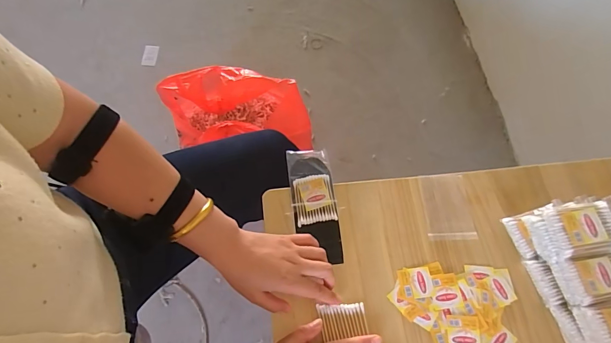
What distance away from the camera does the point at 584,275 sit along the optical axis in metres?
0.448

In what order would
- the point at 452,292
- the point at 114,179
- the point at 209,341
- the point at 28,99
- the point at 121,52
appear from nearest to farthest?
1. the point at 28,99
2. the point at 114,179
3. the point at 452,292
4. the point at 209,341
5. the point at 121,52

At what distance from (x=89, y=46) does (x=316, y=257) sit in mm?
1350

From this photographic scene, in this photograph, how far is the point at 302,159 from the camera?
57.0 centimetres

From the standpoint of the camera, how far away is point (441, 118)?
4.028ft

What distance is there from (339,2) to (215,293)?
115.5 cm

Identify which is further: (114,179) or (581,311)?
(581,311)

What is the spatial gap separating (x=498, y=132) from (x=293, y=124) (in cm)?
66.4

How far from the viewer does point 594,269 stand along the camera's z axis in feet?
1.477

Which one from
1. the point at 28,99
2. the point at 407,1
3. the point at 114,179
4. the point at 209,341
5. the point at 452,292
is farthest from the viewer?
the point at 407,1

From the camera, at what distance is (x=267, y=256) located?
43.6 centimetres

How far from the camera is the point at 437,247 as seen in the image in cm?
52.5

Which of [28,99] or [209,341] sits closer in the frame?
[28,99]

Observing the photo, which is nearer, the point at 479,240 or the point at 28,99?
the point at 28,99

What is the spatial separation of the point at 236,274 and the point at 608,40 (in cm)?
169.4

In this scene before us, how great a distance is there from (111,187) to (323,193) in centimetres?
29.4

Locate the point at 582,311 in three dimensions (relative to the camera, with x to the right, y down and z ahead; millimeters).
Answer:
(327, 167, 444)

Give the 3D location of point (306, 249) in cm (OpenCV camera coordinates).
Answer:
(0.1, 9.9, 46.4)

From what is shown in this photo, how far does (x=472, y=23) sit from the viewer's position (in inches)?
66.90

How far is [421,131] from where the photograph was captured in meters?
1.213

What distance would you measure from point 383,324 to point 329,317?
7.0 cm

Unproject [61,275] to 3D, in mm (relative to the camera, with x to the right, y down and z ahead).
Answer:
(-146, 63, 211)

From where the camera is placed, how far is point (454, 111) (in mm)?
1233
